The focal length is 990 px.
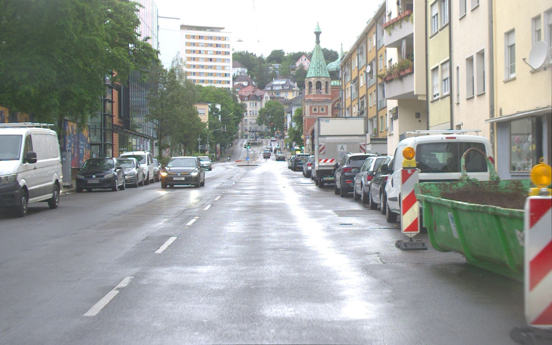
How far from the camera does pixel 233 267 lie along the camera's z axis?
1275cm

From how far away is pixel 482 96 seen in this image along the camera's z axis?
35017 mm

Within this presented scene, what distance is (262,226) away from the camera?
777 inches

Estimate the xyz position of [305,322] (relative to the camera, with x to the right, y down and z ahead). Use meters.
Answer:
(0.27, 1.31, 8.50)

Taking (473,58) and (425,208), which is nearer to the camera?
(425,208)

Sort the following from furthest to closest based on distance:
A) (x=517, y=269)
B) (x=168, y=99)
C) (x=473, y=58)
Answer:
(x=168, y=99) > (x=473, y=58) > (x=517, y=269)

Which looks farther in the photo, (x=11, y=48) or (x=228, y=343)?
(x=11, y=48)

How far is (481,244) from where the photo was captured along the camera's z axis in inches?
472

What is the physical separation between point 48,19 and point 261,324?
111 feet

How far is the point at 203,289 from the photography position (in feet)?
34.7

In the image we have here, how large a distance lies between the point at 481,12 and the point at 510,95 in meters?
4.52

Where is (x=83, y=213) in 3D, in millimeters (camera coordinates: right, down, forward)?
(-4756, 1095, 24615)

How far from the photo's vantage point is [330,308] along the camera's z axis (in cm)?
916

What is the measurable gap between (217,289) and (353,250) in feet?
15.4

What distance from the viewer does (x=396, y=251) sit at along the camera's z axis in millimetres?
14878

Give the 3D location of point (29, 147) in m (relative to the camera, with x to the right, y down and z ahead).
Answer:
(-6.21, -0.54, 25.01)

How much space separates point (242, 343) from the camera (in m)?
7.58

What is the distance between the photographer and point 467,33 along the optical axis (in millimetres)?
37348

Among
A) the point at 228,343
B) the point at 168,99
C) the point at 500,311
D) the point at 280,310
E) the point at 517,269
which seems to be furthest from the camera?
the point at 168,99

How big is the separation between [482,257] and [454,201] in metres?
0.77

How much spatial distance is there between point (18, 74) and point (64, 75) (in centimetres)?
190

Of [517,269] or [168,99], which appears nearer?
[517,269]

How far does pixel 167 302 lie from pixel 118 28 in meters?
44.8
